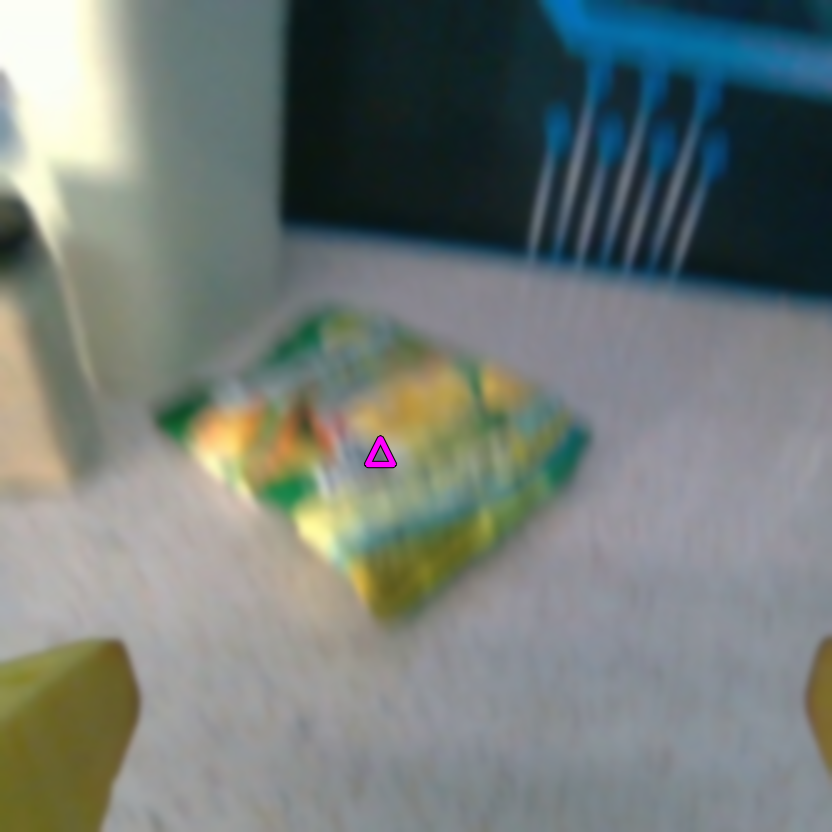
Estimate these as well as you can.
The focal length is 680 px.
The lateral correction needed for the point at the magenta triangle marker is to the left.
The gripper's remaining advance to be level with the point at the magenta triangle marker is 6 inches.
